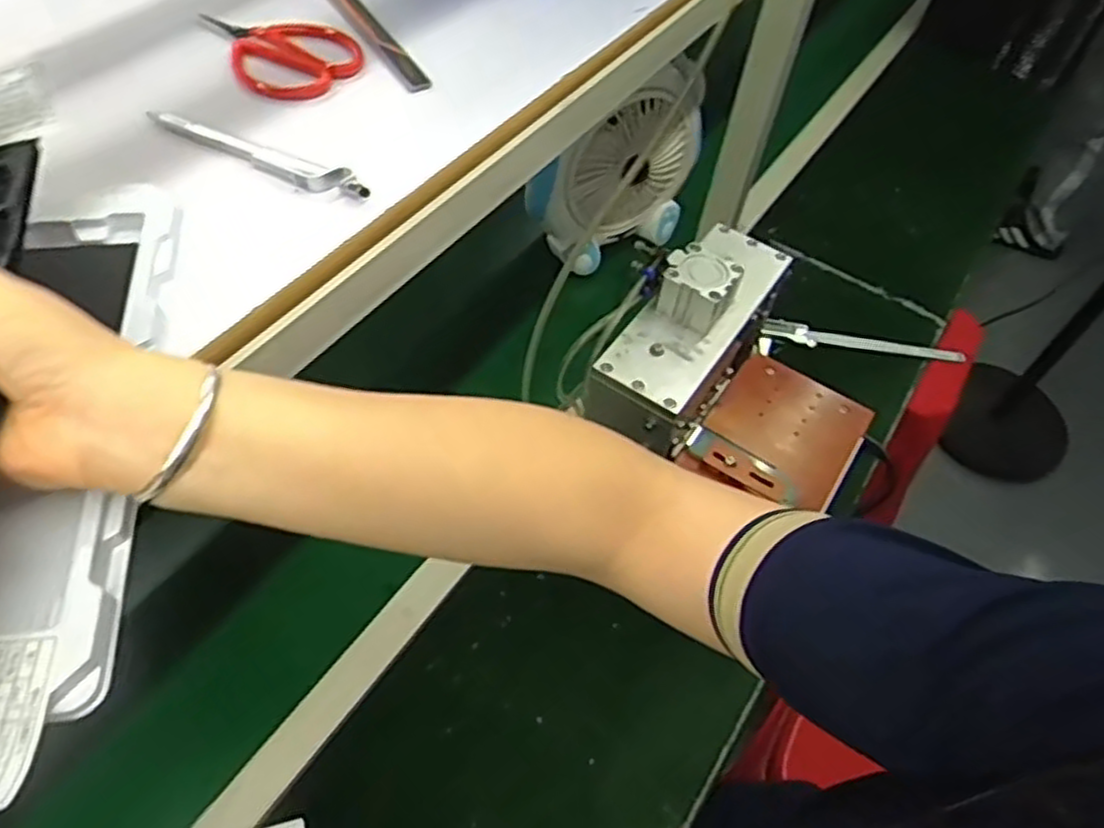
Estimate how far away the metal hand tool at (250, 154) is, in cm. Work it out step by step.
Opposite edges: (153, 122), (369, 189)
Physical span parallel to the image plane ≈ 13.3 cm
Span in pixels = √((369 − 153)² + (189 − 122)²) = 226 px
Focal length ≈ 760 px
Depth = focal length × physical span ÷ span in pixels = 760 × 13.3 ÷ 226 = 44.7 cm
